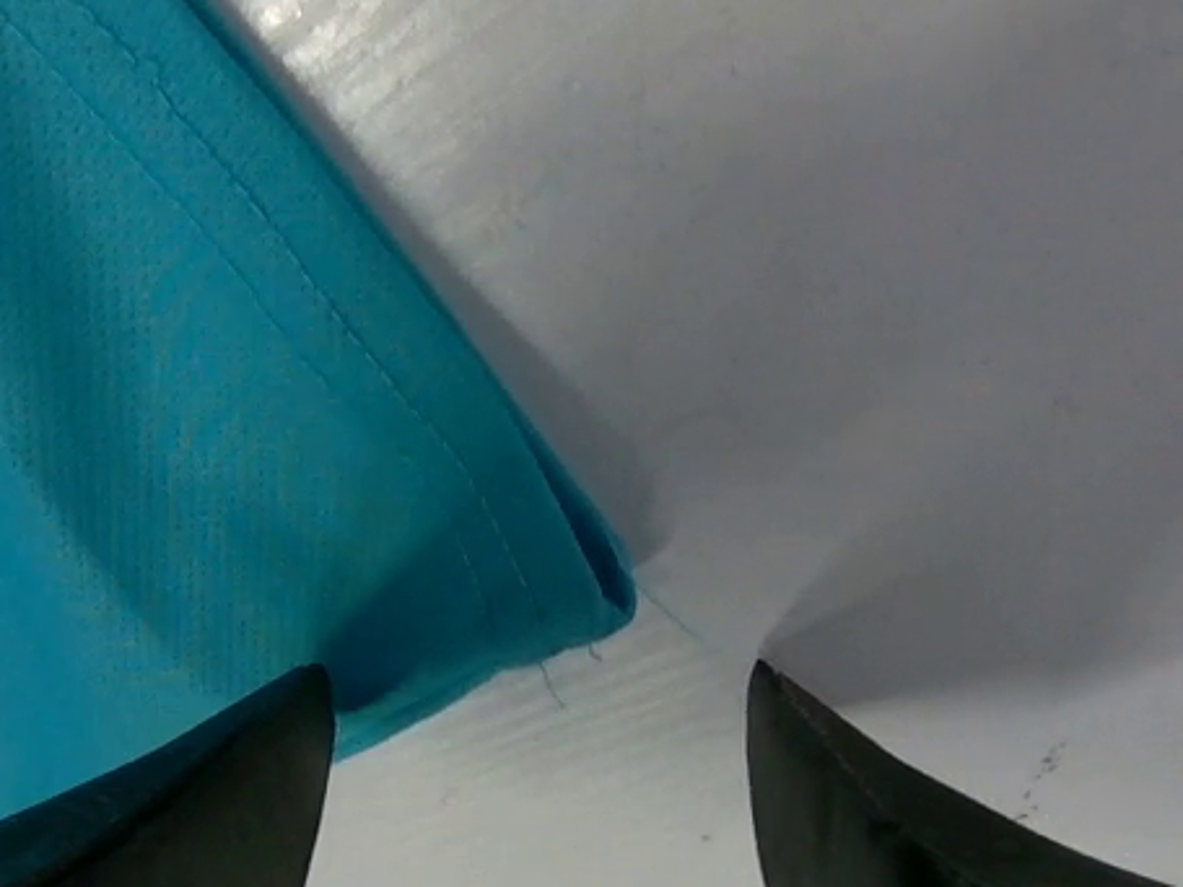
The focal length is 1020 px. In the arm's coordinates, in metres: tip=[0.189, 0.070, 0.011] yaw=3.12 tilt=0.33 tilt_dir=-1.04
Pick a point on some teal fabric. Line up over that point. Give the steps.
Teal fabric: at (110, 431)
Spot straight below the gripper: (543, 671)
Error right in the image ~ -0.057 m
Error up in the image ~ 0.038 m
Image right, in the arm's axes = (cos(yaw), sin(yaw)) = (cos(3.12), sin(3.12)) = (-1.000, 0.022)
Image up, in the arm's axes = (-sin(yaw), cos(yaw)) = (-0.022, -1.000)
Move = error right * image right + error up * image up = -0.057 * (-1.000, 0.022) + 0.038 * (-0.022, -1.000) = (0.056, -0.039) m
New position = tip + move = (0.189, 0.070) + (0.056, -0.039) = (0.245, 0.031) m
Length of the move = sqrt(0.056**2 + (-0.039)**2) = 0.068 m
Lined up before the move (within 0.02 m)? 0.068 >= 0.02, so no
